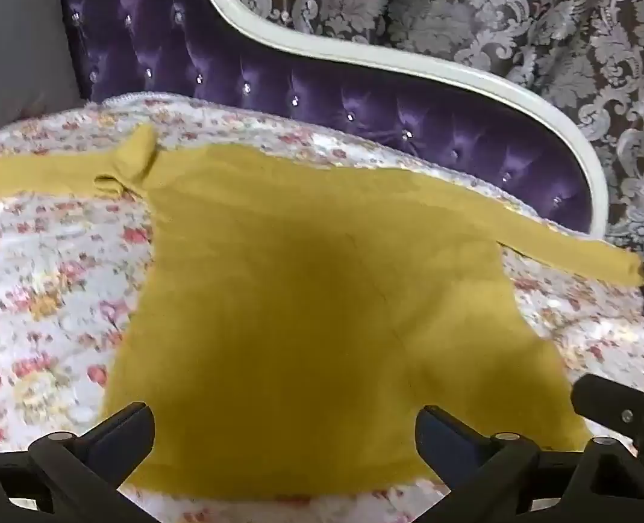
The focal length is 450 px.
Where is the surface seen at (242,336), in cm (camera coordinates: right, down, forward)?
(-6.1, 5.8, 34.0)

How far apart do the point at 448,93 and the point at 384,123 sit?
0.119 m

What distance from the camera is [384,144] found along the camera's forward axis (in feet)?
2.386

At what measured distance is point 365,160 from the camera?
68.3 cm

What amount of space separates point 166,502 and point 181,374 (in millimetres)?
95

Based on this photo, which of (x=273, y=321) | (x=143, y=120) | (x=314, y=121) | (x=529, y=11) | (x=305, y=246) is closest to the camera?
(x=273, y=321)

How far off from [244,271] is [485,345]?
244mm

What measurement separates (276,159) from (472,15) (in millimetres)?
391

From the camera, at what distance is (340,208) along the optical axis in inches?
21.57

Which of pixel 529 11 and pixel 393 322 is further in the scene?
pixel 529 11

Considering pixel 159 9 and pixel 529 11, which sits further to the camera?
pixel 159 9

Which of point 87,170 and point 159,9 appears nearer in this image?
point 87,170

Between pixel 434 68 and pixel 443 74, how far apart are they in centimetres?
1.7

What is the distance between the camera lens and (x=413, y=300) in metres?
0.443

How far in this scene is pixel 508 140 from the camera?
0.665 meters

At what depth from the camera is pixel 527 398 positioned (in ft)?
1.203

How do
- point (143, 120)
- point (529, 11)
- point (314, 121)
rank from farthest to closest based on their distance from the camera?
point (314, 121) > point (143, 120) > point (529, 11)

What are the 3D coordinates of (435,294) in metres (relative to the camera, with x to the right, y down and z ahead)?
(0.119, 0.033, 0.459)

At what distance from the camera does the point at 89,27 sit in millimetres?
683

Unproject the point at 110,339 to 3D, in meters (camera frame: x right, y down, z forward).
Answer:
(-0.157, 0.056, 0.304)

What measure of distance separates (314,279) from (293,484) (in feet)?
0.693

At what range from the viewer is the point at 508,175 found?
68.7 cm

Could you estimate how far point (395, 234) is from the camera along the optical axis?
0.529 m
